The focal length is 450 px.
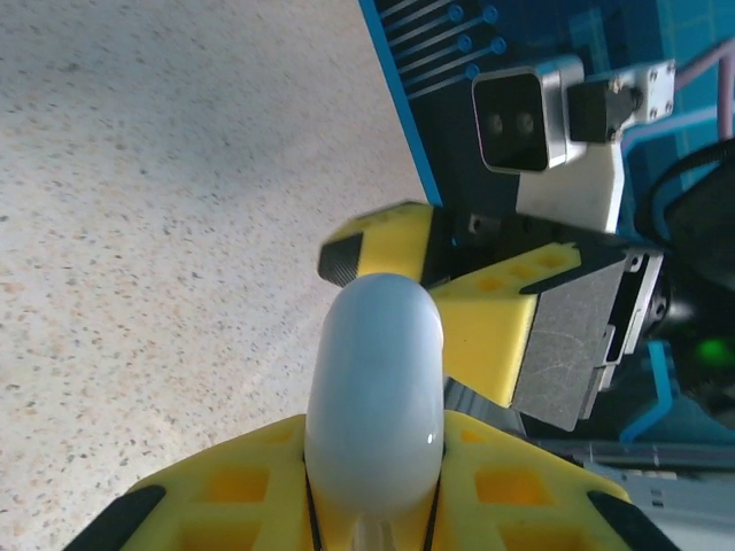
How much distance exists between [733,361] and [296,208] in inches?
11.89

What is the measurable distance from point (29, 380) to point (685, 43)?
0.65 metres

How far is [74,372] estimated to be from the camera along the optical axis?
0.21 metres

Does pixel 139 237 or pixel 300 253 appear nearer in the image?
pixel 139 237

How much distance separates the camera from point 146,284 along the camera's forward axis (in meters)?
0.25

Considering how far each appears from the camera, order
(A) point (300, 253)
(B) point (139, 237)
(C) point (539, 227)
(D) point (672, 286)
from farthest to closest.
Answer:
(A) point (300, 253)
(B) point (139, 237)
(D) point (672, 286)
(C) point (539, 227)

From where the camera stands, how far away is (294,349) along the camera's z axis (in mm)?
345

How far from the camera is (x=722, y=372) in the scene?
0.22 metres

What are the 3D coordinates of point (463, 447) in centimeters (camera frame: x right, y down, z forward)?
(1.5, 2.7, 7.1)

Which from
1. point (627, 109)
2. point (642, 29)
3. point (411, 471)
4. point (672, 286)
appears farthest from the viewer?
point (642, 29)

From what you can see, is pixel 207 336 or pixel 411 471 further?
pixel 207 336

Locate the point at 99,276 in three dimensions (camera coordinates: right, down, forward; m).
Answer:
(-0.139, 0.001, 0.230)

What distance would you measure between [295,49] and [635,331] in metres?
0.37

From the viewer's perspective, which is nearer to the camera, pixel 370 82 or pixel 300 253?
pixel 300 253

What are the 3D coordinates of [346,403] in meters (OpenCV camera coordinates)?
(-0.003, 0.018, 0.062)

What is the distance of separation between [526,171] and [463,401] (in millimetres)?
476

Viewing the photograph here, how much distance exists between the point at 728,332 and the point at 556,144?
0.15 meters

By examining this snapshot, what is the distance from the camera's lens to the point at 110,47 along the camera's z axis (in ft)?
0.84

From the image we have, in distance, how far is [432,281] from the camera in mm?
222

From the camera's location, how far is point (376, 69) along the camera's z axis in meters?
0.54

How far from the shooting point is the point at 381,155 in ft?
1.70

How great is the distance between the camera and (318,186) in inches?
15.98

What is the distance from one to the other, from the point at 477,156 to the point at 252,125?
0.38 m
